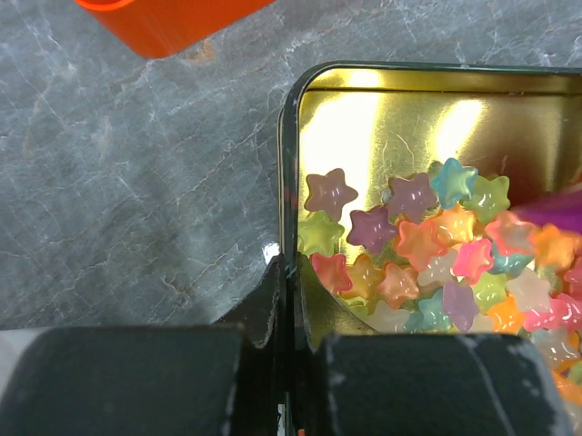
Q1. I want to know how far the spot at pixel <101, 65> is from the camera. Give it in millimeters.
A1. ~212 mm

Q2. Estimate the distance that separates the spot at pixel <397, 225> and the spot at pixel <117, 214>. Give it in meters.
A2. ~0.162 m

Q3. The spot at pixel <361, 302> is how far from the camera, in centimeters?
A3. ~15.7 cm

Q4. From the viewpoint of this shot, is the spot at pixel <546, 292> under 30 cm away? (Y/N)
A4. Y

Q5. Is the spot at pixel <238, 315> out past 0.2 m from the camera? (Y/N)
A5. N

